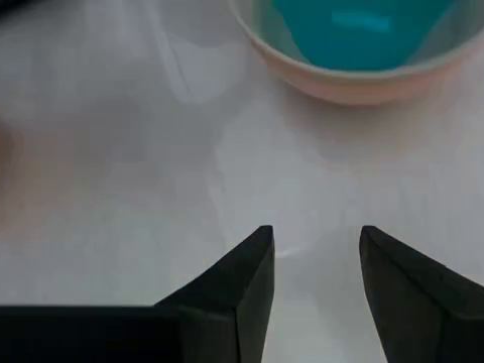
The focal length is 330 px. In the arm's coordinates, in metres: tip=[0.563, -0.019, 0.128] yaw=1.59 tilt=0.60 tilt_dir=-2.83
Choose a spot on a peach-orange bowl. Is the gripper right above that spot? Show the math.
Peach-orange bowl: at (358, 89)
Going straight down, the gripper lands at: (334, 247)
Error right in the image: about 0.019 m
Error up in the image: about 0.084 m
Image right, in the arm's axes = (cos(yaw), sin(yaw)) = (cos(1.59), sin(1.59)) = (-0.019, 1.000)
Image up, in the arm's axes = (-sin(yaw), cos(yaw)) = (-1.000, -0.019)
Move = error right * image right + error up * image up = 0.019 * (-0.019, 1.000) + 0.084 * (-1.000, -0.019) = (-0.084, 0.017) m
New position = tip + move = (0.563, -0.019) + (-0.084, 0.017) = (0.479, -0.002) m
Length of the move = sqrt((-0.084)^2 + 0.017^2) = 0.086 m
Lined up (within 0.02 m)? 0.086 >= 0.02, so no
